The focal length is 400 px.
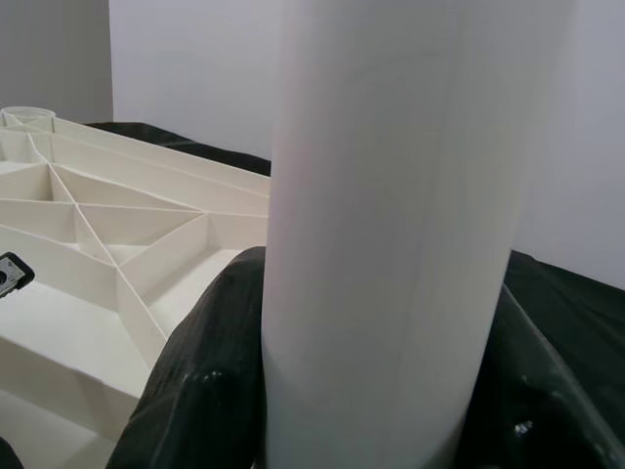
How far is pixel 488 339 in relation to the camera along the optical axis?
0.194ft

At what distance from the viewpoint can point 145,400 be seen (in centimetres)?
5.6

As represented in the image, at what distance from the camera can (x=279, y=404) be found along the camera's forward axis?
0.06 meters

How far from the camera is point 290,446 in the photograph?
0.06 m

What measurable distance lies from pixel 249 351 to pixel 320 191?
0.083 feet

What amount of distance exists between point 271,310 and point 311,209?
0.02 m

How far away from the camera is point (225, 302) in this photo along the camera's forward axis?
6.2cm

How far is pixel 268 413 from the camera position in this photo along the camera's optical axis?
2.38 inches

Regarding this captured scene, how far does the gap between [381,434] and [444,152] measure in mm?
41

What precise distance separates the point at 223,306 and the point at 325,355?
0.02 metres

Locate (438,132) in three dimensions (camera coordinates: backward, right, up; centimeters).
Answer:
(-5.7, 1.8, 1.4)

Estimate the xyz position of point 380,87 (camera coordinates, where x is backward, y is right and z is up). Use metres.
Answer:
(-0.056, 0.010, 0.021)

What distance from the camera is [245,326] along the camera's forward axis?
59 mm

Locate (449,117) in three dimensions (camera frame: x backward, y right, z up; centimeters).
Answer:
(-5.7, 2.0, 1.6)

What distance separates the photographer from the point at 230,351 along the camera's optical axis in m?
0.06

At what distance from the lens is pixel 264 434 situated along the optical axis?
0.201 ft
